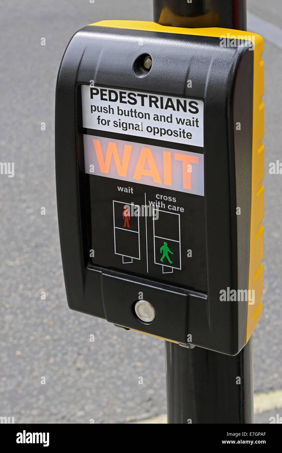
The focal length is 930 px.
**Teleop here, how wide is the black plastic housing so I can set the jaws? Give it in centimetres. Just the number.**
16.7

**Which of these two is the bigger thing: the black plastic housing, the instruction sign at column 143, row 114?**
black plastic housing

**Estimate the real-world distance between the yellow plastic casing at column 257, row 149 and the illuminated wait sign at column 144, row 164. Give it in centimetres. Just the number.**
10.0

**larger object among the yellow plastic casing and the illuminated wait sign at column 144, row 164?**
yellow plastic casing

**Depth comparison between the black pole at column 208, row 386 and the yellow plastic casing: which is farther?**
black pole

